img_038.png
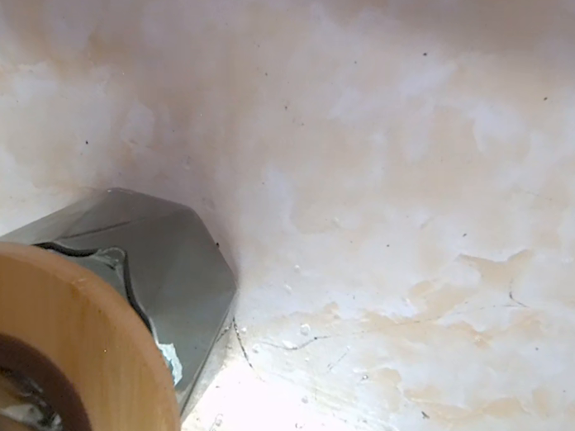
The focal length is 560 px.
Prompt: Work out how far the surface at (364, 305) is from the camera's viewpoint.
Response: Around 9.5 inches.

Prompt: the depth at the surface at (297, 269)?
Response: Its depth is about 9.5 inches.

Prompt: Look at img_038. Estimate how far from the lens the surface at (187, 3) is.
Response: 9.0 inches from the camera.

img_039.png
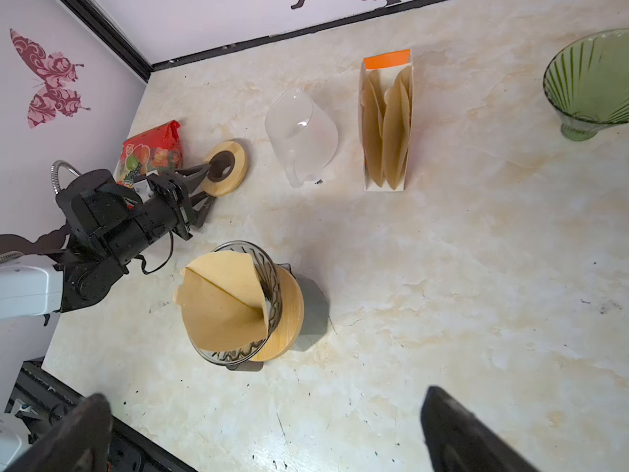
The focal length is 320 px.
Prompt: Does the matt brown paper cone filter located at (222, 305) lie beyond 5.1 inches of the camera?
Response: Yes.

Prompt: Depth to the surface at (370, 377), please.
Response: The surface at (370, 377) sits about 15.4 inches away.

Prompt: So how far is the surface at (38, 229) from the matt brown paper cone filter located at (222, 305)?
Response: The distance is about 23.4 inches.

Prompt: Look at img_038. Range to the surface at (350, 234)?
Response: I'd estimate 9.3 inches.

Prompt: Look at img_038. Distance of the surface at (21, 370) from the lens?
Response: 5.5 inches.

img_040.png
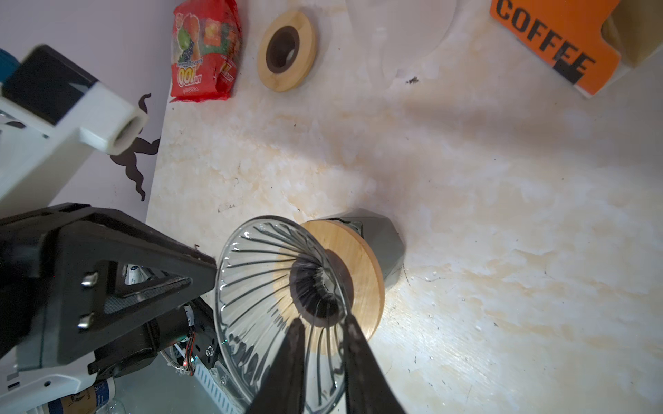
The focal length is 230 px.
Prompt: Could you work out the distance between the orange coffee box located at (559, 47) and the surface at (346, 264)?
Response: Roughly 8.9 inches.

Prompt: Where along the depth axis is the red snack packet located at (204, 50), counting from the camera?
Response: Looks like 15.1 inches.

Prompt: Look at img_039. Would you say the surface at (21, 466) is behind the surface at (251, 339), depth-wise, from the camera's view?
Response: No.

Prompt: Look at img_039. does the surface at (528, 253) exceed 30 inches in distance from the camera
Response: No.

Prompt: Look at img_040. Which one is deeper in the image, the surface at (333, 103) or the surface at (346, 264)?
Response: That would be the surface at (333, 103).

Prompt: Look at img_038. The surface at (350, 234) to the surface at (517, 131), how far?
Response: I'd say 3.0 inches.

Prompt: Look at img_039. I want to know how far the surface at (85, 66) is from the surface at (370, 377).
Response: Roughly 33.5 inches in a straight line.

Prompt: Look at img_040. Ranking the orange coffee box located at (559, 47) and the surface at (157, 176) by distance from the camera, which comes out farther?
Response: Farther: the surface at (157, 176)

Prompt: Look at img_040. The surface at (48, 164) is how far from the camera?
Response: Somewhere near 4.7 inches.

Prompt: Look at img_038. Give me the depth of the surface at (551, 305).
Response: Maybe 9.3 inches.

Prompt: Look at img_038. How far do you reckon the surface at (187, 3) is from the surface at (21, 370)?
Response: Just about 6.0 inches.

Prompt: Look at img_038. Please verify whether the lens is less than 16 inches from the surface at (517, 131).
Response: Yes.

